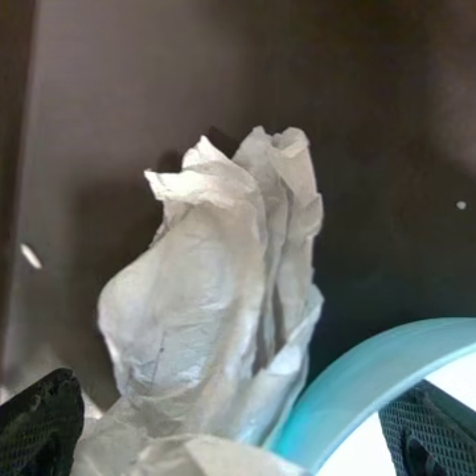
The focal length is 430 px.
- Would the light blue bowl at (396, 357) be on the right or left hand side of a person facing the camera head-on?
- Left
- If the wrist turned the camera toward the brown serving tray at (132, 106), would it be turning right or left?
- Left
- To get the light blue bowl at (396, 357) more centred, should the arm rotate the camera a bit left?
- No
